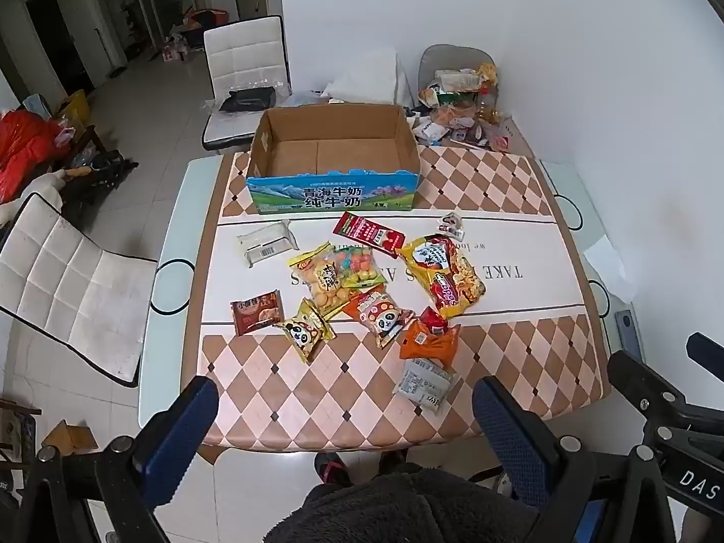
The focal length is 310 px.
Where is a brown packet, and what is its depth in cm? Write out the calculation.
Position in the image: (256, 313)
Endpoints: (253, 298), (261, 328)
Apparent size = sqrt((261 - 253)^2 + (328 - 298)^2) = 31 px
Physical size: about 5.8 cm
Depth = focal length * physical size / apparent size = 310 * 5.8 / 31 = 58.0 cm
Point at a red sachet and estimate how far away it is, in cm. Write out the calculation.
Position in the image: (367, 232)
Endpoints: (338, 221), (402, 247)
Apparent size = sqrt((402 - 338)^2 + (247 - 221)^2) = 69 px
Physical size: about 14.0 cm
Depth = focal length * physical size / apparent size = 310 * 14.0 / 69 = 62.9 cm
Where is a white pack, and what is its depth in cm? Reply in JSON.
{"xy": [266, 245], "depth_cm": 59.6}
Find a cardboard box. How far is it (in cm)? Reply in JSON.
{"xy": [332, 156], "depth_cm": 70.3}
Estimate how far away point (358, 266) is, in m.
0.577
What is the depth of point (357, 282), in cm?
56.3
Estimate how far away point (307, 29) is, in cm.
90.2
